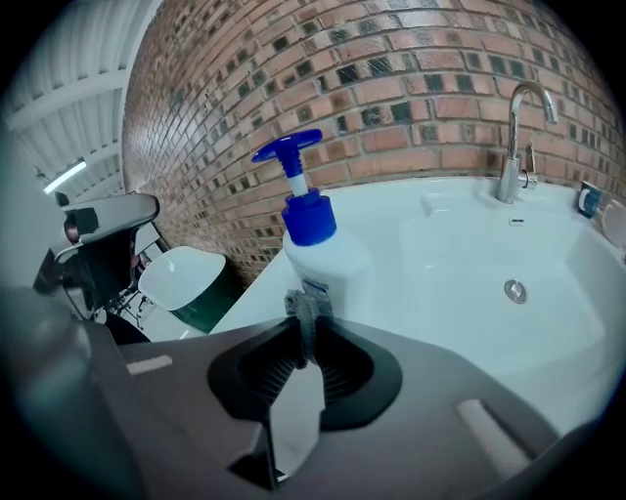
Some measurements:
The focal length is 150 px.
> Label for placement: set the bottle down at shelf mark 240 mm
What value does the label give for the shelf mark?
The label gives a shelf mark of 240 mm.
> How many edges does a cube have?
A cube has twelve edges.
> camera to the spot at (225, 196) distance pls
25.4 inches or so.
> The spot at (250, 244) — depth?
Looks like 31.5 inches.
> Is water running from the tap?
No, it is off
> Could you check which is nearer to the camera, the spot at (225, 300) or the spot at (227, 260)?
Pretty sure it's the spot at (225, 300).
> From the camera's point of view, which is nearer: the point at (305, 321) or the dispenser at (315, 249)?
The dispenser, by the look of it.
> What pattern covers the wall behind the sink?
Reddish and dark bricks
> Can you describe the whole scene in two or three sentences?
A gripper is in front of a white pump bottle with a blue top, beside a white sink with a chrome tap. A brick wall runs behind the sink, and cups stand at the right edge. On the left are some dark equipment, a white and green container and a ribbed pale ceiling with a lit tube light.
